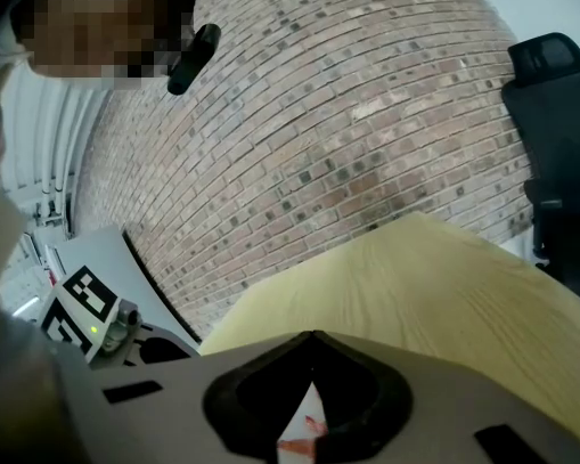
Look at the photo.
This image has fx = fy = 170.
Question: The point at (220, 344) is how far from the camera, in millimeters? Roughly is fine.
Answer: I'd say 318 millimetres.

Question: The point at (465, 284) is how far from the camera, in millimeters? Roughly is fine.
Answer: I'd say 127 millimetres.

Question: The point at (409, 181) is how far from the camera, in millimeters? Roughly is fine.
Answer: I'd say 536 millimetres.

Question: The point at (373, 196) is how far from the camera, in millimeters? Roughly is fine.
Answer: I'd say 593 millimetres.

Question: The point at (376, 257) is how far from the camera, in millimeters? Roughly is fine.
Answer: I'd say 308 millimetres.

